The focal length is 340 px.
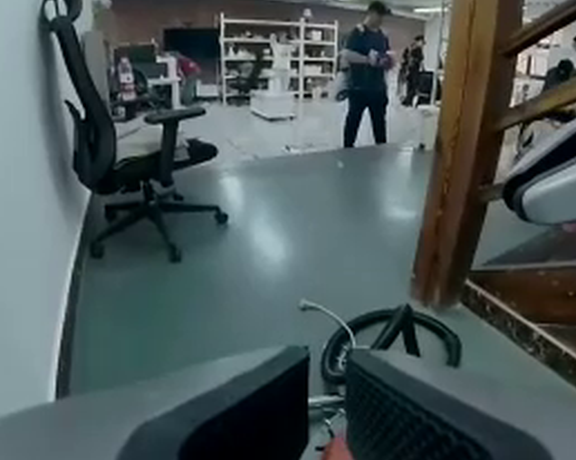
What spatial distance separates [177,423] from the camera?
6.9cm

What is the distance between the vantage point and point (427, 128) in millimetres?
3111

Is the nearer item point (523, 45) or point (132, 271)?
point (523, 45)

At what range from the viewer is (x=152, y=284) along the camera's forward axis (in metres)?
1.35

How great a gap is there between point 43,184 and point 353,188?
1783mm

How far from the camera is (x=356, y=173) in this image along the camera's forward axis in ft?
8.31

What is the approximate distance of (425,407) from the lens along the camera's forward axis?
69 millimetres

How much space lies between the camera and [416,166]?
2.72 m

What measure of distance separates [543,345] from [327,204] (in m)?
1.39

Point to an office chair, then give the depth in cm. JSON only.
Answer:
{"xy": [128, 150], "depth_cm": 126.9}

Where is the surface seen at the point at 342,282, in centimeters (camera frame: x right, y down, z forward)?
(22.3, 22.0, 137.5)

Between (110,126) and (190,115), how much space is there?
0.32m

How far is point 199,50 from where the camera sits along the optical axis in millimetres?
5147

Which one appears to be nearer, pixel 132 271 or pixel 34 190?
pixel 34 190

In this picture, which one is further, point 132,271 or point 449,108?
point 132,271

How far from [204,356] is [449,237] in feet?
2.88

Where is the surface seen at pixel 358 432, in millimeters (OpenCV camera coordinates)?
(22, 67, 102)

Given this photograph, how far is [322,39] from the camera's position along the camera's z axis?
5.01m
